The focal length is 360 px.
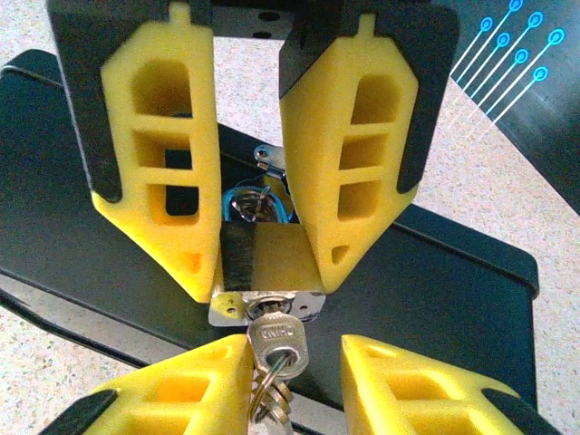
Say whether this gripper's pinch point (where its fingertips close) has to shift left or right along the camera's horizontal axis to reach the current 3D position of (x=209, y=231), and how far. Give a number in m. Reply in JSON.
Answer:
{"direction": "left", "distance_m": 0.020}

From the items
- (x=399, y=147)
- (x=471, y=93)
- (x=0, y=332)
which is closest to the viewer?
(x=399, y=147)

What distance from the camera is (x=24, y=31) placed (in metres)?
0.402

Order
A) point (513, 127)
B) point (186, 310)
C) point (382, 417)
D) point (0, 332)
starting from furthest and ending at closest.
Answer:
point (513, 127) → point (0, 332) → point (186, 310) → point (382, 417)

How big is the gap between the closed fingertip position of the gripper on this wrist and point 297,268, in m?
0.022

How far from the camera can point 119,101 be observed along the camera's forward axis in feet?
0.209

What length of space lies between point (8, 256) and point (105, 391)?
0.072 metres

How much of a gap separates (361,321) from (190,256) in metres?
0.064

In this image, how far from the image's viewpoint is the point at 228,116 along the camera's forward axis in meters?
0.405

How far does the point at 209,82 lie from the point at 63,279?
8.3 cm

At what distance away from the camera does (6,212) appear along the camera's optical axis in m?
0.115

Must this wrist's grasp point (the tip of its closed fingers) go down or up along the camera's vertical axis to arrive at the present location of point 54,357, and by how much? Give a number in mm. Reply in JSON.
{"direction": "down", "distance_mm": 60}

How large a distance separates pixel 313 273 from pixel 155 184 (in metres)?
0.046

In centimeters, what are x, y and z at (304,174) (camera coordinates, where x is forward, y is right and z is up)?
(9.3, 0.3, 1.2)

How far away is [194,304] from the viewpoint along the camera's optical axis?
0.374 feet

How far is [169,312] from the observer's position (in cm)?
11.1

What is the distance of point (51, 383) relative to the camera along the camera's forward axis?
0.769 ft

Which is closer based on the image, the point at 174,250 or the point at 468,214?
the point at 174,250

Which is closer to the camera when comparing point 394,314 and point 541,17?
point 394,314

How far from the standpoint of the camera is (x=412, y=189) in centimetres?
8.6

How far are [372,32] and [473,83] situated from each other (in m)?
0.575

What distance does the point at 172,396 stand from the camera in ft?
0.241

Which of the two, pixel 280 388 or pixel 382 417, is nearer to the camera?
pixel 382 417

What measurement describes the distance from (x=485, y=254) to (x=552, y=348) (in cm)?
28.6

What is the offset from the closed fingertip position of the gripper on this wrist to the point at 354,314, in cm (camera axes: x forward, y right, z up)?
(2.7, 2.0, 0.3)

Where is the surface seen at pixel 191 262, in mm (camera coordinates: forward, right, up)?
(84, -24, -10)

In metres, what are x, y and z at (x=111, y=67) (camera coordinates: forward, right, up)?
(0.061, -0.031, 0.027)
